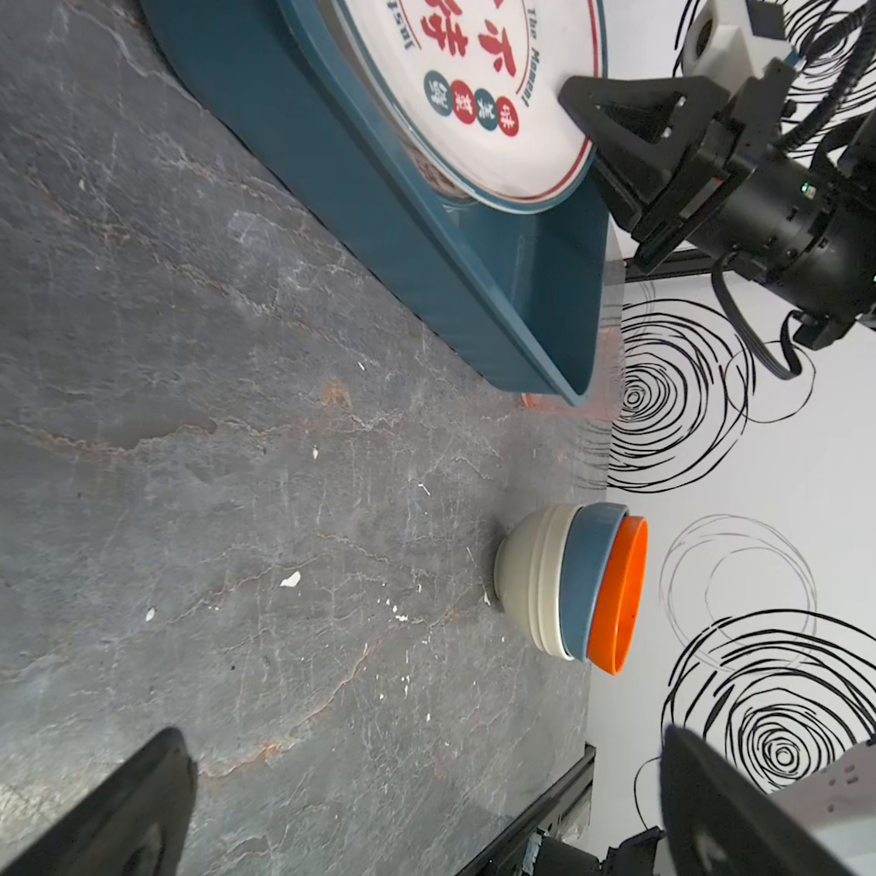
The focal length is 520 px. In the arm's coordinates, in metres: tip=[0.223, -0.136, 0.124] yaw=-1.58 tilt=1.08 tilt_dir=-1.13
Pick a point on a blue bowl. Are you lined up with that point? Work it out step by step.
Blue bowl: at (595, 525)
Spot straight below the gripper: (73, 625)
Offset right in the picture ~ 0.302 m
Offset up in the picture ~ -0.016 m (measured in the arm's xy plane; from this camera angle, the point appears above the landing spot)
Picture right, in the arm's axes = (cos(yaw), sin(yaw)) = (cos(-1.58), sin(-1.58)) = (-0.009, -1.000)
Picture up, in the arm's axes = (-sin(yaw), cos(yaw)) = (1.000, -0.009)
Move = offset right * picture right + offset up * picture up = 0.302 * (-0.009, -1.000) + (-0.016) * (1.000, -0.009) = (-0.019, -0.302) m
Target = tip + move = (0.223, -0.136) + (-0.019, -0.302) = (0.204, -0.438) m
Length of the move = sqrt((-0.019)**2 + (-0.302)**2) = 0.303 m
Lined up (within 0.02 m)? 0.303 >= 0.02, so no
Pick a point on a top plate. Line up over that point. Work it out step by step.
Top plate: at (471, 51)
Spot straight below the gripper: (73, 625)
Offset right in the picture ~ 0.166 m
Offset up in the picture ~ 0.227 m
Picture right, in the arm's axes = (cos(yaw), sin(yaw)) = (cos(-1.58), sin(-1.58)) = (-0.009, -1.000)
Picture up, in the arm's axes = (-sin(yaw), cos(yaw)) = (1.000, -0.009)
Move = offset right * picture right + offset up * picture up = 0.166 * (-0.009, -1.000) + 0.227 * (1.000, -0.009) = (0.226, -0.168) m
Target = tip + move = (0.223, -0.136) + (0.226, -0.168) = (0.449, -0.304) m
Length of the move = sqrt(0.226**2 + (-0.168)**2) = 0.282 m
Lined up to begin with (within 0.02 m)? 0.282 >= 0.02, so no
